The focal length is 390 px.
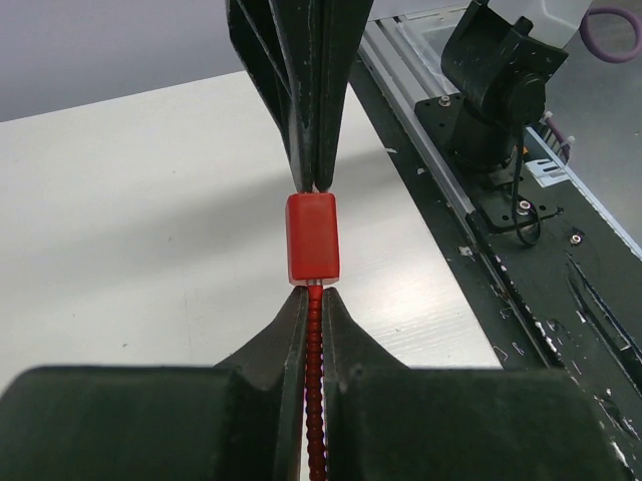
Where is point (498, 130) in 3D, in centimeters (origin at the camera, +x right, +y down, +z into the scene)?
(16.4, -10.8, 36.4)

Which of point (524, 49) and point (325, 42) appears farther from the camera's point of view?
point (524, 49)

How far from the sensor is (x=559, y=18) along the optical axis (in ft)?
0.920

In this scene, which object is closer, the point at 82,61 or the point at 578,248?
the point at 578,248

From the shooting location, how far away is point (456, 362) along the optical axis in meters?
0.309

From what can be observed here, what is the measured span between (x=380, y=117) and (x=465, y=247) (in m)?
0.210

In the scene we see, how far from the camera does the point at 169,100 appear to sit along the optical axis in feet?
1.687

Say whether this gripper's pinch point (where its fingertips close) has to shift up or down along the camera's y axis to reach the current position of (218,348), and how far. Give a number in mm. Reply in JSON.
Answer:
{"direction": "down", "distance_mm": 67}

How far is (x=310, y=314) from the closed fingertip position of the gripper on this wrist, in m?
0.024

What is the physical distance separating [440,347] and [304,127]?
24.2cm

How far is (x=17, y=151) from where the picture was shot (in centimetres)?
47.6

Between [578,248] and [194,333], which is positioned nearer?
[194,333]

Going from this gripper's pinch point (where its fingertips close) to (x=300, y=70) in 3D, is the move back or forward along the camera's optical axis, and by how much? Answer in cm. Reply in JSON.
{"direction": "back", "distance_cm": 2.5}

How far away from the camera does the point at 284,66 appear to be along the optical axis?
0.138 metres

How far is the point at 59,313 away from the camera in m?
0.351

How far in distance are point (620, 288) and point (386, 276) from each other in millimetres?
199

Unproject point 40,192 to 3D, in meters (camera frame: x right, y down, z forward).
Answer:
(-0.319, -0.060, 0.435)

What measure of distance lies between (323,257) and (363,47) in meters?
0.528

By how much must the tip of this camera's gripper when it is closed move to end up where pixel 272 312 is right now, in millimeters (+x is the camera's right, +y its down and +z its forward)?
(-41, 39, 191)

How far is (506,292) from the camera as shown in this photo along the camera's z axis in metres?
0.354

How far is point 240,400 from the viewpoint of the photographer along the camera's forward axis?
0.123 feet

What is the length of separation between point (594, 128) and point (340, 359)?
50.3 centimetres

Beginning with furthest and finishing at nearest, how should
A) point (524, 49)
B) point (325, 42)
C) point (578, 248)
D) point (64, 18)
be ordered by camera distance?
point (64, 18) > point (578, 248) > point (524, 49) > point (325, 42)

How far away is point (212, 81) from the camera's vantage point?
535mm

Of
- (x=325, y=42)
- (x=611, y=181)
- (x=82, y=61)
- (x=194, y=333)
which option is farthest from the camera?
(x=82, y=61)

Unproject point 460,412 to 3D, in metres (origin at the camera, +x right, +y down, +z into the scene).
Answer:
(0.011, 0.014, 0.032)

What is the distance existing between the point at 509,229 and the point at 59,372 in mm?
392
